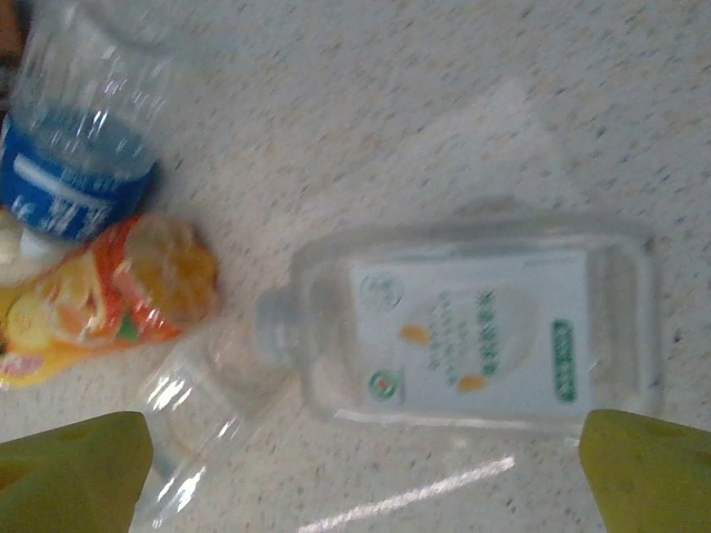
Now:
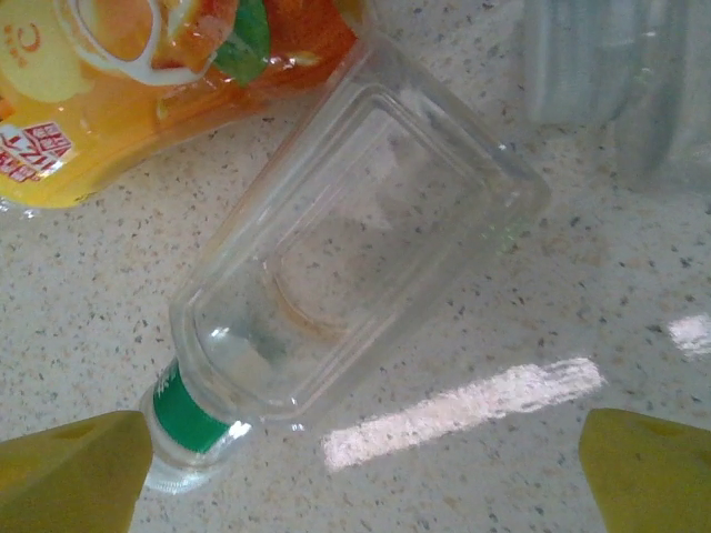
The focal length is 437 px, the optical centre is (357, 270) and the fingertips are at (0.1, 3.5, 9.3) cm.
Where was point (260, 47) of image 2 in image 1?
[136, 332]
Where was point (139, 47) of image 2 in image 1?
[79, 329]
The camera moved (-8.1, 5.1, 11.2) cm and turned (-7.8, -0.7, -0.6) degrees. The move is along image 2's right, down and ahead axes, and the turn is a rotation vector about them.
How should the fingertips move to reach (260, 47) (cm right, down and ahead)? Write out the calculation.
Same point in image 1: (136, 332)
Lens distortion: small
Corrected for the turn = (136, 332) rotated by (7.8, 0.7, 0.6) degrees = (144, 270)
Shift in y = 270 - 47 = 223 px
Pixels from centre = 270 - 270 = 0 px
Depth = (focal length * move down - pixels from centre * move ahead) / shift = (437 * 5.1 - 0 * 11.2) / 223 = (2228.7 - 0) / 223 = 2228.7 / 223 = 10.0 cm
Right of the camera = (x - centre x) * depth / focal length = (260 - 357) * 10.0 / 437 = -2.2 cm
Down from the camera = (y - centre y) * depth / focal length = (47 - 270) * 10.0 / 437 = -5.1 cm
Offset = (right, down, depth) - fingertips = (-2.2, -5.1, 10.0) - (0.1, 3.5, 9.3) = (-2.3, -8.6, 0.7) cm
Between the fingers? no
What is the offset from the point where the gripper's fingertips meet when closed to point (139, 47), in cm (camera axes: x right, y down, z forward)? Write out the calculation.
Same point in image 1: (79, 329)
Lens distortion: small
Corrected for the turn = (79, 329) rotated by (7.8, 0.7, 0.6) degrees = (88, 266)
Shift in y = 266 - 47 = 219 px
Pixels from centre = 266 - 270 = -4 px
Depth = (focal length * move down - pixels from centre * move ahead) / shift = (437 * 5.1 - (-4) * 11.2) / 219 = (2228.7 - (-44.8)) / 219 = 2273.5 / 219 = 10.4 cm
Right of the camera = (x - centre x) * depth / focal length = (139 - 357) * 10.4 / 437 = -5.2 cm
Down from the camera = (y - centre y) * depth / focal length = (47 - 270) * 10.4 / 437 = -5.3 cm
Offset = (right, down, depth) - fingertips = (-5.2, -5.3, 10.4) - (0.1, 3.5, 9.3) = (-5.3, -8.8, 1.1) cm
Between the fingers? no
